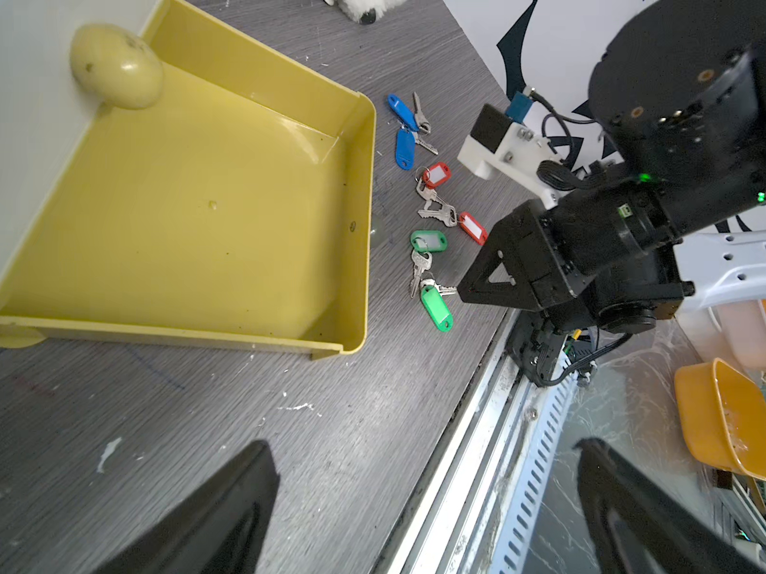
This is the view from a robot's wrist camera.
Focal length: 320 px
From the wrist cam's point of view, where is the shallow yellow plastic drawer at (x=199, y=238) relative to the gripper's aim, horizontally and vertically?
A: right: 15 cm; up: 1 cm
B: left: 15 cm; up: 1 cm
B: left: 15 cm; up: 1 cm
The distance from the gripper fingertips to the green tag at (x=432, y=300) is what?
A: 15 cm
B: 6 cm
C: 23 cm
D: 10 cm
C: 23 cm
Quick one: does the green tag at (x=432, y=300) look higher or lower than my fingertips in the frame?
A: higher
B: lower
A: higher
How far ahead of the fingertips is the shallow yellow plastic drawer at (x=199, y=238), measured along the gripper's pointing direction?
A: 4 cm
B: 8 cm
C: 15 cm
C: 15 cm
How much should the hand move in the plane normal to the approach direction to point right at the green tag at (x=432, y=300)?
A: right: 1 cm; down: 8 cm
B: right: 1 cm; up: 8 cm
A: right: 1 cm; down: 8 cm
